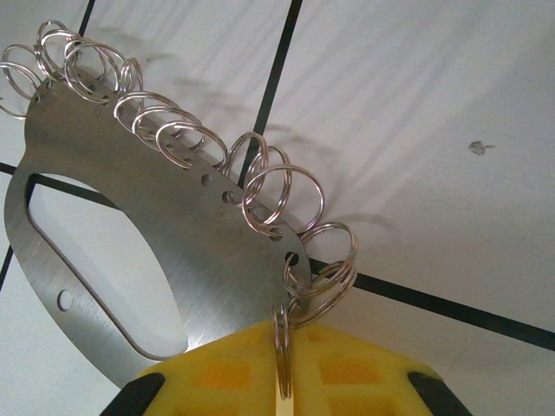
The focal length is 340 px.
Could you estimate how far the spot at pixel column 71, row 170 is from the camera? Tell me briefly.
The spot at pixel column 71, row 170 sits 138 mm from the camera.
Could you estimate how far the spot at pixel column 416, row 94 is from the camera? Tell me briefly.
The spot at pixel column 416, row 94 sits 94 mm from the camera.
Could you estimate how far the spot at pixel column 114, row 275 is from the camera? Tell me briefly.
The spot at pixel column 114, row 275 sits 122 mm from the camera.
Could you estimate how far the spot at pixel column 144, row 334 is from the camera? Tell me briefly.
The spot at pixel column 144, row 334 sits 114 mm from the camera.
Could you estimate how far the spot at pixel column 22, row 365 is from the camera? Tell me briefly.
The spot at pixel column 22, row 365 sits 132 mm from the camera.
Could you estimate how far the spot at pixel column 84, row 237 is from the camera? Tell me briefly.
The spot at pixel column 84, row 237 sits 130 mm from the camera.
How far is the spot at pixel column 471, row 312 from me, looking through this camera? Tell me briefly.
The distance from the camera to the spot at pixel column 471, row 312 is 82 mm.
